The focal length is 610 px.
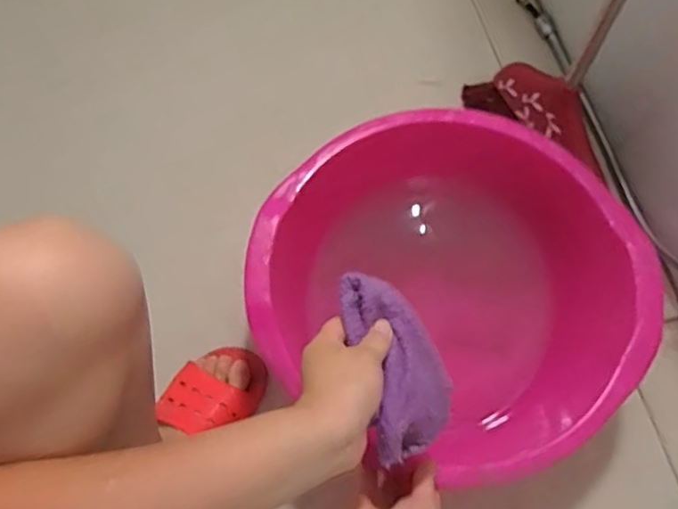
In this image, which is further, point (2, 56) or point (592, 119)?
point (2, 56)

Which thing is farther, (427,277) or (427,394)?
(427,277)

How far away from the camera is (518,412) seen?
0.75m

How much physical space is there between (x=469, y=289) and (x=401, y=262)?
3.83 inches

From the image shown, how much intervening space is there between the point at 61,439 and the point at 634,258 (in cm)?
56.2

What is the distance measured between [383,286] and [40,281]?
0.26 meters

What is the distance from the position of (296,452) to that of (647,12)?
0.62 m

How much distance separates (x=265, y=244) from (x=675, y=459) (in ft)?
1.92

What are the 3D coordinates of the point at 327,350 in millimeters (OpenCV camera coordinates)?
(-9, 71, 451)

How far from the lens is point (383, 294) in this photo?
491 millimetres

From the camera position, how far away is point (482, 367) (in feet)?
2.57

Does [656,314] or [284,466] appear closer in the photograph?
[284,466]

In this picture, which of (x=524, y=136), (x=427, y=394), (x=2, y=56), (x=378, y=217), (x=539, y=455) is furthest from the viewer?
(x=2, y=56)

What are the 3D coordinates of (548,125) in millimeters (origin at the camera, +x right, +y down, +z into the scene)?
(268, -166, 798)

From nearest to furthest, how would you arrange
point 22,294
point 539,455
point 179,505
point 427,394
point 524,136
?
point 22,294 → point 179,505 → point 427,394 → point 539,455 → point 524,136

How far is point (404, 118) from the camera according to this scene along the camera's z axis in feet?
2.30

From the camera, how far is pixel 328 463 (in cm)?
40.0

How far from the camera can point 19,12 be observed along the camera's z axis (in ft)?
3.41

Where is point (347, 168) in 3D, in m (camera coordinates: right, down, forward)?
(0.009, -0.101, 0.713)

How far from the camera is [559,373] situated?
29.01 inches

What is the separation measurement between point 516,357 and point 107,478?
550 millimetres

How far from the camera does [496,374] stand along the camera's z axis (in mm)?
774

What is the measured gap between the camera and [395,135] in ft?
2.33
